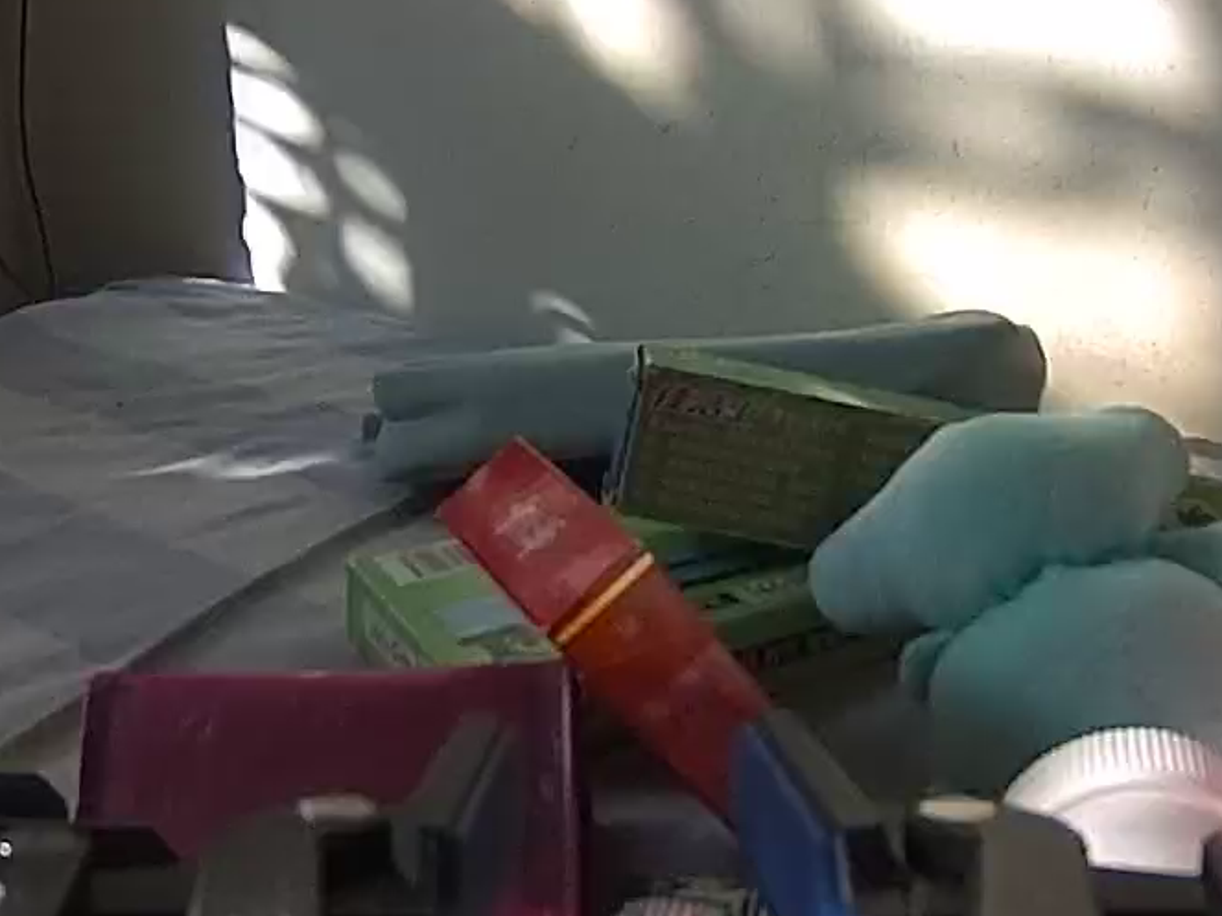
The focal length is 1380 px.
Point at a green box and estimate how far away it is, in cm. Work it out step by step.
Position in the image: (727, 448)
Opposite edges: (766, 543), (801, 375)
Size in pixels = √((801 − 766)² + (543 − 375)²) = 172 px
True size ≈ 4.4 cm
Distance from the camera = focal length × true size / size in pixels = 1380 × 4.4 / 172 = 35.3 cm
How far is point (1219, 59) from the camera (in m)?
0.426
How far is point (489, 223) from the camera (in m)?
0.632
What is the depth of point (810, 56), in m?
0.514
